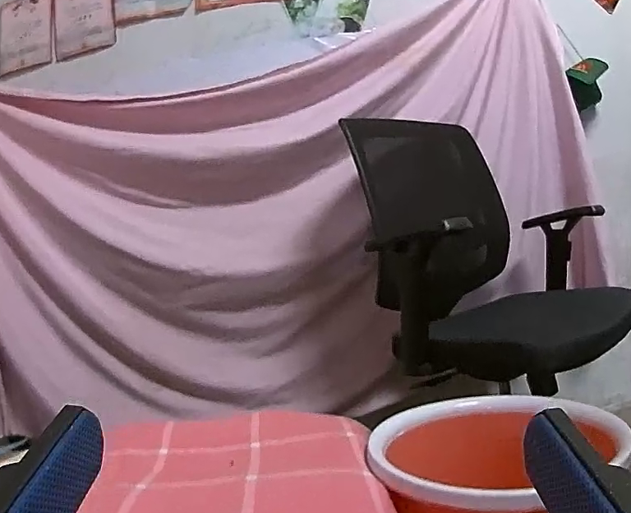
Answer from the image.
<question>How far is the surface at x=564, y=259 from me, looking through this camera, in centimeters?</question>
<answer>116.5 centimeters.</answer>
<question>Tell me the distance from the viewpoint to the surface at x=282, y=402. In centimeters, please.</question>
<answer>127.1 centimeters.</answer>
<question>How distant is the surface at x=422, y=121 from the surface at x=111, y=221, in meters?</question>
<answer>0.880 meters.</answer>
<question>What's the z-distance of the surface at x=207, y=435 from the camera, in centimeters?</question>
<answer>54.8 centimeters.</answer>
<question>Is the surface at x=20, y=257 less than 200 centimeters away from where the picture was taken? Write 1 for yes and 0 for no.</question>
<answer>1</answer>
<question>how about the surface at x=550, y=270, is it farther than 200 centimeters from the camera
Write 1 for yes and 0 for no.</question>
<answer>0</answer>
